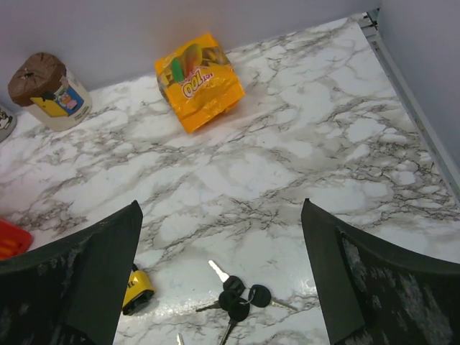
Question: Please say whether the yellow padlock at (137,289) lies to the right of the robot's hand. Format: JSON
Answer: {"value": false}

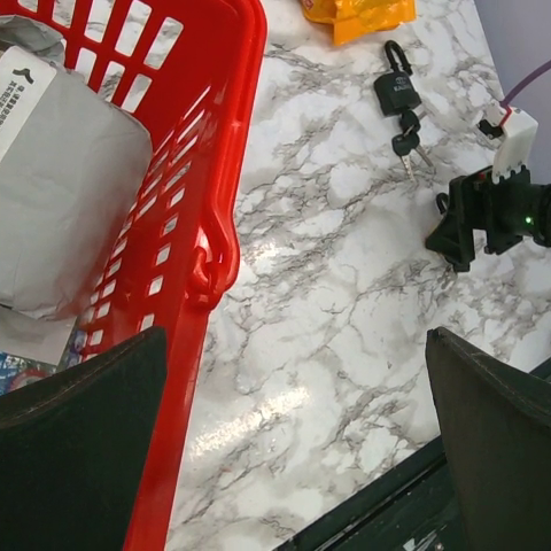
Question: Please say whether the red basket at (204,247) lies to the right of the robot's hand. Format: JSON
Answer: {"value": false}

